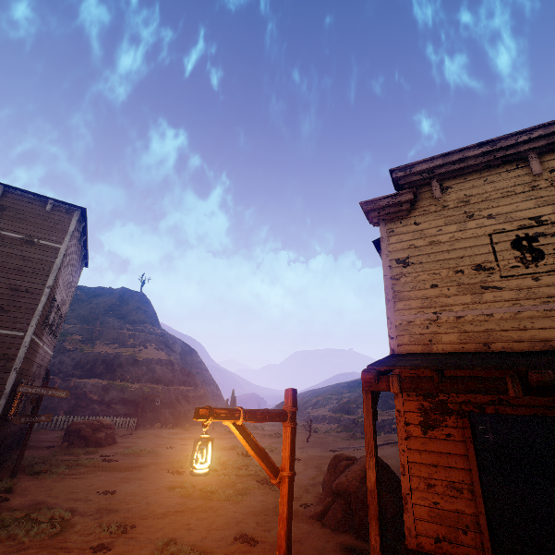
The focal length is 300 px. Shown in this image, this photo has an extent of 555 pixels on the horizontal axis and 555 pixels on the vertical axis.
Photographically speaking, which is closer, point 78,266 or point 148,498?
point 148,498

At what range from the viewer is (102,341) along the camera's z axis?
39981 millimetres

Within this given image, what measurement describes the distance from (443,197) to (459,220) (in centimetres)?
75

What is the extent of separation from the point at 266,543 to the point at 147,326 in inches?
1904

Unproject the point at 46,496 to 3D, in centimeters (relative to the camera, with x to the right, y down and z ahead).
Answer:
(-723, 686, 957)

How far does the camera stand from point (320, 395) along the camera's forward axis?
192ft

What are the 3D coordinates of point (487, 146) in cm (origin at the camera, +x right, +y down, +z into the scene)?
(481, -301, 661)

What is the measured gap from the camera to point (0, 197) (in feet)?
42.9

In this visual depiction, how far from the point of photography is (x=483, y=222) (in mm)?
6375

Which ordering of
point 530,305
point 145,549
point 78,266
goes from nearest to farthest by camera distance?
point 530,305 < point 145,549 < point 78,266

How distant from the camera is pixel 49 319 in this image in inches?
575

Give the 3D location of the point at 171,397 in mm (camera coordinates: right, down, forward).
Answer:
(-10965, 12417, 31110)

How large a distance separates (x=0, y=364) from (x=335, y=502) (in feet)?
42.5

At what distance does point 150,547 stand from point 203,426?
5675 millimetres

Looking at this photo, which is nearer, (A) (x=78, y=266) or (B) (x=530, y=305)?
(B) (x=530, y=305)

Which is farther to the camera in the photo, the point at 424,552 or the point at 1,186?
the point at 1,186

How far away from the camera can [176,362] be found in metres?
38.9

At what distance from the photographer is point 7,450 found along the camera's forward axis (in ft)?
48.6

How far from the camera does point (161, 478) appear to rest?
12384 millimetres

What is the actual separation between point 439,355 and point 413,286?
176 centimetres

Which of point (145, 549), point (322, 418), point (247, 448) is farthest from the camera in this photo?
point (322, 418)

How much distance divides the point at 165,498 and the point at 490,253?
39.8ft

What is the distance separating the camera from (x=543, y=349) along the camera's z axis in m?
5.13
